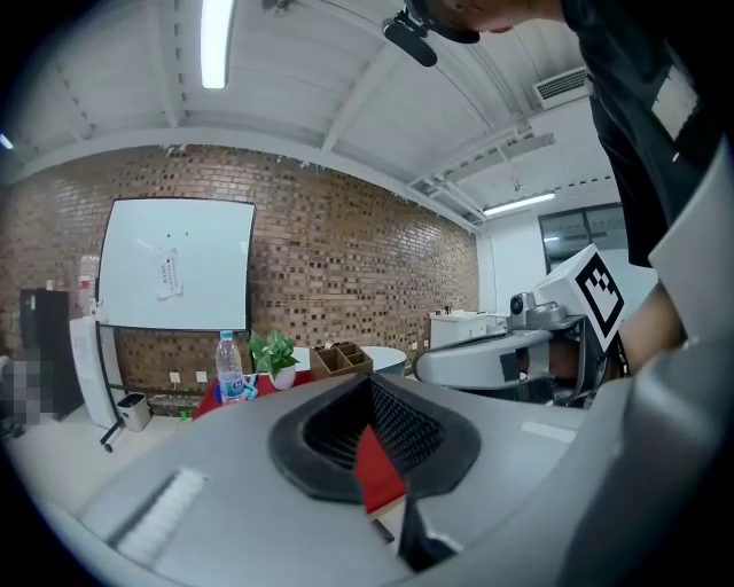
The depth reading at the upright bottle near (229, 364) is 0.3 meters.
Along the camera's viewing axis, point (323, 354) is 0.6 meters out.
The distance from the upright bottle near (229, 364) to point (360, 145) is 2.5 meters.
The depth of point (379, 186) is 2.1 meters.
